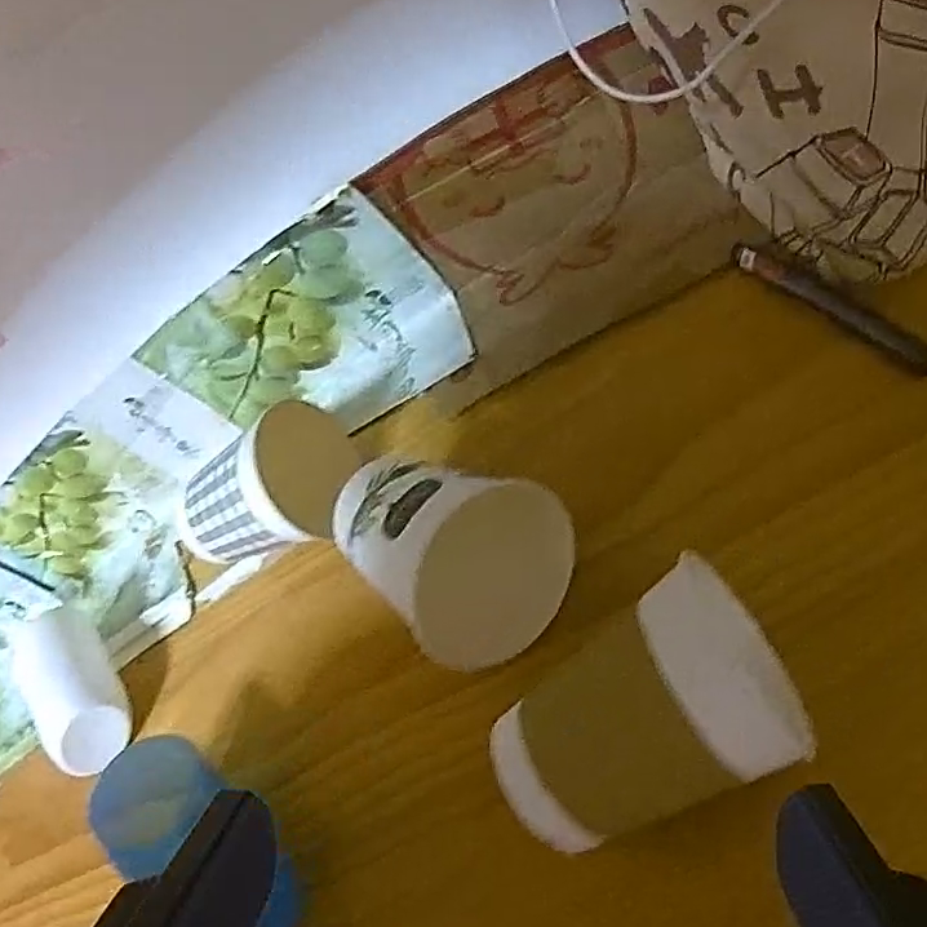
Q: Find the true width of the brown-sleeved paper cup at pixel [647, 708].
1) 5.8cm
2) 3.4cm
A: 1)
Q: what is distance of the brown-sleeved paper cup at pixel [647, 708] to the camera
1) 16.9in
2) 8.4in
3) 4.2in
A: 2)
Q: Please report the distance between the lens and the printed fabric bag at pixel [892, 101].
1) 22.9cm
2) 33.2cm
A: 1)
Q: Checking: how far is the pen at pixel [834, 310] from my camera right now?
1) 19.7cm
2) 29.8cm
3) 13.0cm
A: 2)
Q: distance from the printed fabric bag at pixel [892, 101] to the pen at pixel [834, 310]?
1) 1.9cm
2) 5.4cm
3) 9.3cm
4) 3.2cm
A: 3)
